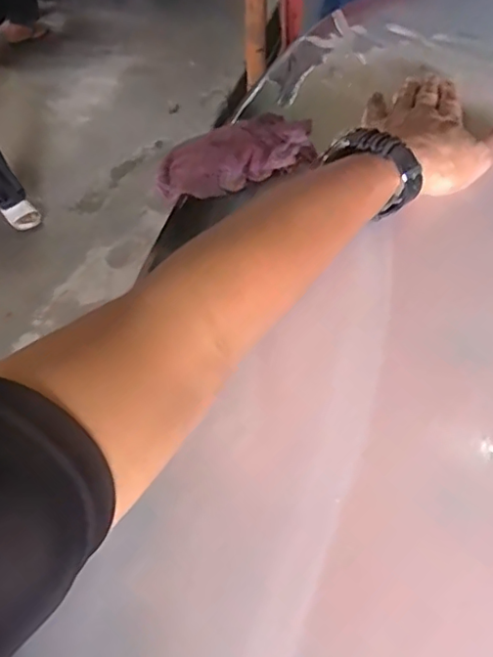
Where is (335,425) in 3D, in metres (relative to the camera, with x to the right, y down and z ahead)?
(0.050, 0.055, 0.322)

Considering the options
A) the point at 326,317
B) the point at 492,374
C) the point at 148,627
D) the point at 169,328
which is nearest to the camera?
the point at 169,328

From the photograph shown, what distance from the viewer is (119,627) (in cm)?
27.3

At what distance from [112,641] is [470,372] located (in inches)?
9.52

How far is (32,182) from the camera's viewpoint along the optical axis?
2524mm

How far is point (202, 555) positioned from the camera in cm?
28.8

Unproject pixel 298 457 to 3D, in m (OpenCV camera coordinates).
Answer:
(0.029, 0.071, 0.314)

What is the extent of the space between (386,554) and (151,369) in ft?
0.488

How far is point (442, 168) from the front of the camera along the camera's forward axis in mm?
409

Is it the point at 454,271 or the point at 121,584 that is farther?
the point at 454,271

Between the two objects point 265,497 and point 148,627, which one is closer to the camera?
point 148,627

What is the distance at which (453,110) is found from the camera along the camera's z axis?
0.470m

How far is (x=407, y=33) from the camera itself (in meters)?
0.619

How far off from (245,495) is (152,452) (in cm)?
9.6

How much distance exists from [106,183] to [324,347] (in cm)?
237.6

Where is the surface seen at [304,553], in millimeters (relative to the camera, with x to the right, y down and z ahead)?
(29, 113, 282)

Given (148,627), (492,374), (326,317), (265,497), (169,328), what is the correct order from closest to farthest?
1. (169,328)
2. (148,627)
3. (265,497)
4. (492,374)
5. (326,317)

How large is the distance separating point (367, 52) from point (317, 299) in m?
0.347

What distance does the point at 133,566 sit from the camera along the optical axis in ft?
0.943

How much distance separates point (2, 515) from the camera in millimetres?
171

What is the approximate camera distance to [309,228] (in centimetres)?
29.5

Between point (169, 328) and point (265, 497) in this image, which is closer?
point (169, 328)

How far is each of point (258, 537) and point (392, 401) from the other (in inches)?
4.27
